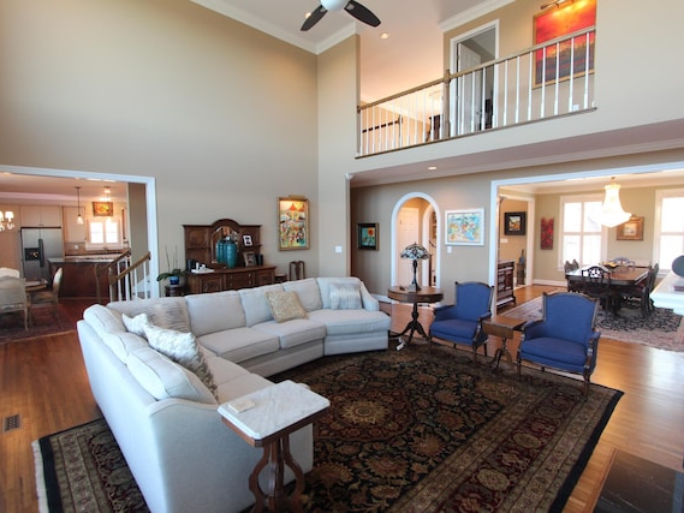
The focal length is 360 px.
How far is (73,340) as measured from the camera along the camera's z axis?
16.7ft

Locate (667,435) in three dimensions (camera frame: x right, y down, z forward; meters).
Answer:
(2.48, 1.36, 2.72)

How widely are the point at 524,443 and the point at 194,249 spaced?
492cm

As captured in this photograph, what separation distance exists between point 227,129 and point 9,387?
4.36 m

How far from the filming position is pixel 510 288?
7835 millimetres

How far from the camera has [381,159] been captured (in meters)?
5.84

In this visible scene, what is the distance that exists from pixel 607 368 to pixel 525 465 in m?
2.42

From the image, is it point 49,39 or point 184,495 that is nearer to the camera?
point 184,495

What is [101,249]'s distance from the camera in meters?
11.2

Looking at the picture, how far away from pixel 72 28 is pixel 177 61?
4.09 feet

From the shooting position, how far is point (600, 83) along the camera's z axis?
360 centimetres

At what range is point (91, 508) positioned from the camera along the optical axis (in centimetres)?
203

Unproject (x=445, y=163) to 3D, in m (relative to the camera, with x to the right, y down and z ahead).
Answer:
(1.60, -1.43, 5.51)

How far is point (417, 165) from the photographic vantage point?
5600 mm

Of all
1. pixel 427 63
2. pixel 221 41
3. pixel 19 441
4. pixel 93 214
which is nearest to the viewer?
pixel 19 441

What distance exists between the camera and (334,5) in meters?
3.51

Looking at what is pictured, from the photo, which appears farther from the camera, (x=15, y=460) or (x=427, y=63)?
(x=427, y=63)

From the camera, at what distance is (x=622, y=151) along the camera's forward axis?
460 cm

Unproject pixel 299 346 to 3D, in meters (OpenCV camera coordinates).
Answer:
(-0.47, 1.01, 4.01)

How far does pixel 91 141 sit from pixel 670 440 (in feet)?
21.7

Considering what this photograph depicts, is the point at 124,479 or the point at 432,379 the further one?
the point at 432,379

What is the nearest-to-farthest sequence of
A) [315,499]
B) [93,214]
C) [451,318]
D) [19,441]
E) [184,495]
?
[184,495] < [315,499] < [19,441] < [451,318] < [93,214]

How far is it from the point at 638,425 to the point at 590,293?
4.34 m
